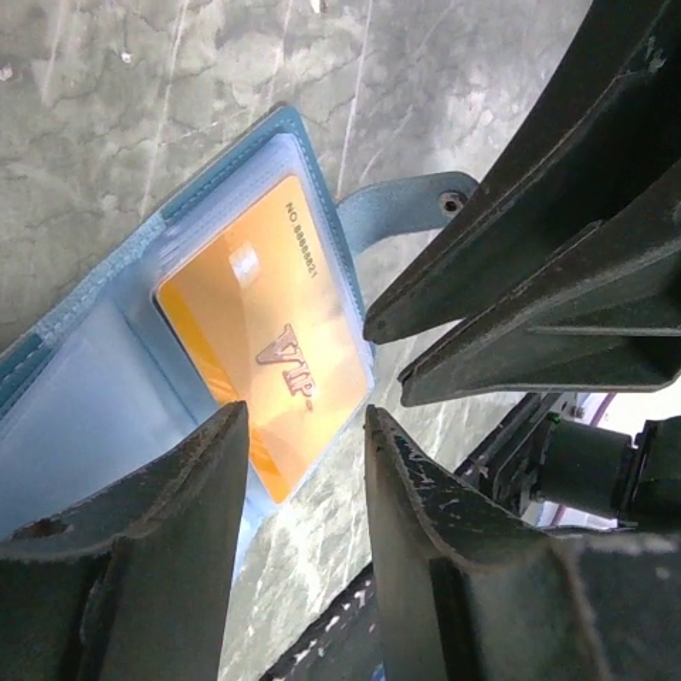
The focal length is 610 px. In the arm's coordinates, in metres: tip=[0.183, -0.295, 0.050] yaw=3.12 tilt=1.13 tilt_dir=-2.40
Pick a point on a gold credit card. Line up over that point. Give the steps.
Gold credit card: pixel (263, 334)
Where the gripper would land: (225, 397)
Error right in the picture: about 0.014 m
Error up in the picture: about 0.015 m
Picture right, in the arm's axes = (cos(yaw), sin(yaw)) = (cos(3.12), sin(3.12)) = (-1.000, 0.022)
Picture up, in the arm's axes = (-sin(yaw), cos(yaw)) = (-0.022, -1.000)
Move = error right * picture right + error up * picture up = 0.014 * (-1.000, 0.022) + 0.015 * (-0.022, -1.000) = (-0.014, -0.015) m
Goal = tip + move = (0.183, -0.295) + (-0.014, -0.015) = (0.169, -0.310) m
Length of the move = sqrt((-0.014)^2 + (-0.015)^2) = 0.021 m
Lined up already (within 0.02 m)? 0.021 >= 0.02, so no
